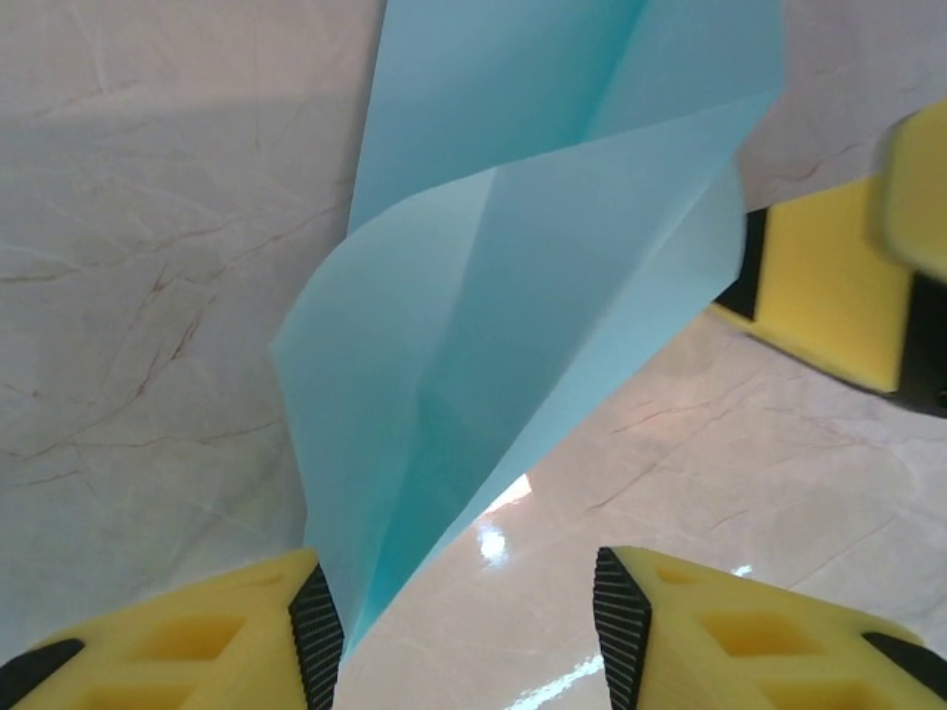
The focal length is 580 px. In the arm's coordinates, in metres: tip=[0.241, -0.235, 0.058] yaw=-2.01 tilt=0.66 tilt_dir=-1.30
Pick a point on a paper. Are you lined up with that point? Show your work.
Paper: pixel (419, 333)
Spot straight below the gripper: (418, 541)
Error right in the image ≈ 0.001 m
Error up in the image ≈ 0.039 m
Image right, in the arm's axes = (cos(yaw), sin(yaw)) = (cos(-2.01), sin(-2.01)) = (-0.425, -0.905)
Image up, in the arm's axes = (-sin(yaw), cos(yaw)) = (0.905, -0.425)
Move = error right * image right + error up * image up = 0.001 * (-0.425, -0.905) + 0.039 * (0.905, -0.425) = (0.035, -0.017) m
Goal = tip + move = (0.241, -0.235) + (0.035, -0.017) = (0.276, -0.252) m
Length of the move = sqrt(0.035^2 + (-0.017)^2) = 0.039 m
Lined up (within 0.02 m)? 0.039 >= 0.02, so no
